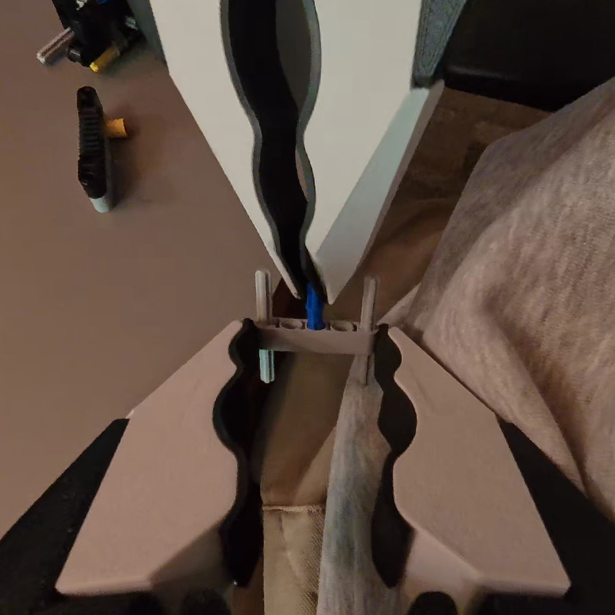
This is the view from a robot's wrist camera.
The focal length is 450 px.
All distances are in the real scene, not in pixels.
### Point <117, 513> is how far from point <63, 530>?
0.3 inches

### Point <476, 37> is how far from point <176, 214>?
7.9 inches

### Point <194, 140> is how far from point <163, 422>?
6.5 inches

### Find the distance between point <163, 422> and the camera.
3.5 inches

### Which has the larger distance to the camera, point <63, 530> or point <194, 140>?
Point <194, 140>

